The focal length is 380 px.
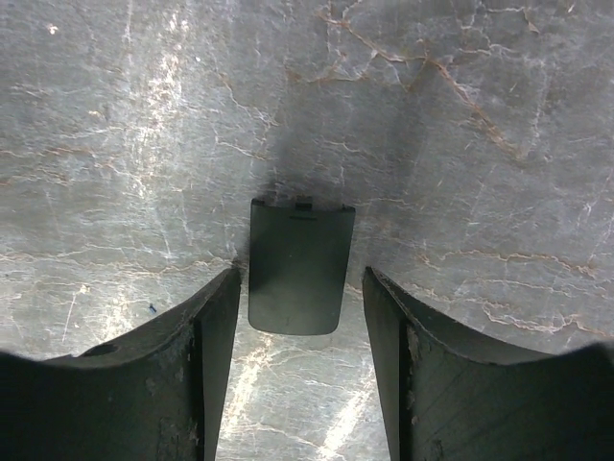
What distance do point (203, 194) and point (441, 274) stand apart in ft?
0.33

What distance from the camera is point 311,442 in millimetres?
194

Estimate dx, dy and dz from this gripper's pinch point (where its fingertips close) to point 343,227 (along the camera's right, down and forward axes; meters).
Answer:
(0.016, -0.020, -0.012)

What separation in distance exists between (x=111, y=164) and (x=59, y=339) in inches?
3.50

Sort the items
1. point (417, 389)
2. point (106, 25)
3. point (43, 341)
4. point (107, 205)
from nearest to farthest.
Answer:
point (417, 389) < point (106, 25) < point (107, 205) < point (43, 341)

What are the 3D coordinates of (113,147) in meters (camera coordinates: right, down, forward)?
(-0.067, -0.029, 0.131)

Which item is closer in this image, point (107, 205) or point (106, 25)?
point (106, 25)

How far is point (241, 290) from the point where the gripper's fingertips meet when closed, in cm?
2.6

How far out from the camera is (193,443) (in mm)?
88

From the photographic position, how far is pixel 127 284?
0.505 feet

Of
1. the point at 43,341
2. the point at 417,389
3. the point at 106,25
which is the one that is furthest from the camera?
the point at 43,341

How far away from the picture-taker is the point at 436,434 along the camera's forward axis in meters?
0.07

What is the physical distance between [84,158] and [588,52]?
17.2 centimetres

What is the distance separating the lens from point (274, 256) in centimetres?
14.2

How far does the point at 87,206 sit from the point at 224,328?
7.1cm

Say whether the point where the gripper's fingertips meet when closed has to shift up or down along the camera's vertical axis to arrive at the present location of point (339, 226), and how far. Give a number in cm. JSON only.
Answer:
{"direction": "up", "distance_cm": 2.0}

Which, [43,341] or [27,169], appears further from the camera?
[43,341]

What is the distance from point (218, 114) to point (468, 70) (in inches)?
3.29

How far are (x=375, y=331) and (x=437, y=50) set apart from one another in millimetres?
93

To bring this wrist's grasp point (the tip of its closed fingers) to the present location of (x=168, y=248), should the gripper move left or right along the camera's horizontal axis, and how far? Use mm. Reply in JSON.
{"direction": "left", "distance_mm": 52}

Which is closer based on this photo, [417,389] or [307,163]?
[417,389]

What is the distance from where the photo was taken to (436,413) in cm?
6.9

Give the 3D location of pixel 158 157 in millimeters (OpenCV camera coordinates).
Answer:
(-52, -26, 132)

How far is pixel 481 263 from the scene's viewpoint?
151 millimetres

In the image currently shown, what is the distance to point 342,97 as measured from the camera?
12.4 centimetres

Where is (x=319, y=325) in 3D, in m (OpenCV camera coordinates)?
(0.006, 0.039, 0.155)

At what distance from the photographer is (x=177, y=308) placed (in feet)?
0.34
